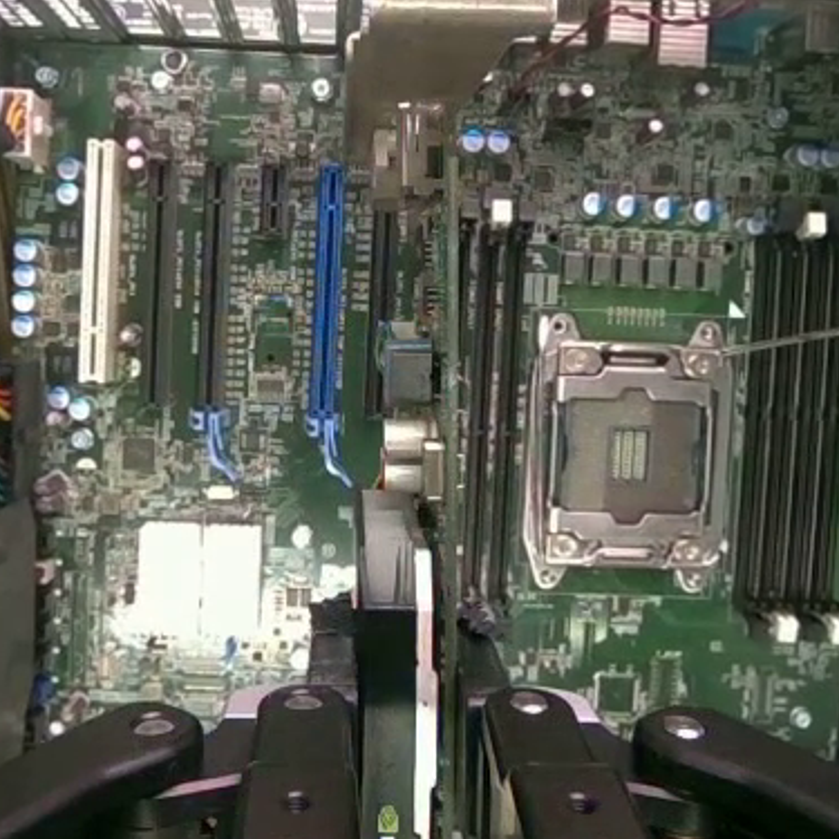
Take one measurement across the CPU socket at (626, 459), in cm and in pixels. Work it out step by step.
Physical span ≈ 8.4 cm
Edge pixels: (620, 567), (633, 343)
Span in pixels = √((633 - 620)² + (567 - 343)²) = 224 px
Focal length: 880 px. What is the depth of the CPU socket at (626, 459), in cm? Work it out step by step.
Distance from the camera = focal length × physical span / span in pixels = 880 × 8.4 / 224 = 33.0 cm
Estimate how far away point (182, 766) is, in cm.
9.4
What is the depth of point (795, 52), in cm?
32.1
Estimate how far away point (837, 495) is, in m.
0.329
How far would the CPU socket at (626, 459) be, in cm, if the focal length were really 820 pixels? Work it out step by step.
Distance from the camera = focal length × physical span / span in pixels = 820 × 8.4 / 224 = 30.8 cm
